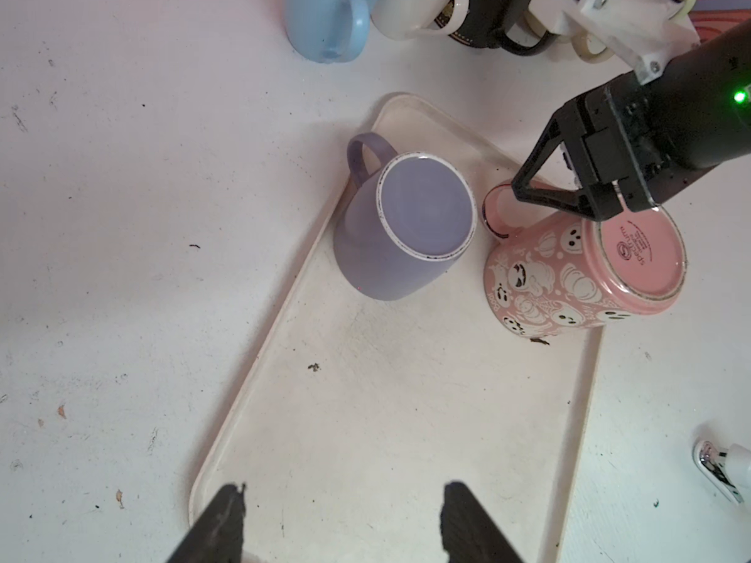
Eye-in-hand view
Suppose you tipped the photo onto its side so its top edge faced right. Which of the handle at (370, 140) or the pink ghost-print mug would sit nearer the right edge? Format: JSON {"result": "the handle"}
If a vertical crop line were drawn between the handle and the pink ghost-print mug, which side, left or right, should you keep to retain the handle? Format: JSON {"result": "left"}
If the photo were rotated a quarter turn clockwise, would the pink ghost-print mug end up nearer the top or bottom? Format: JSON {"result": "bottom"}
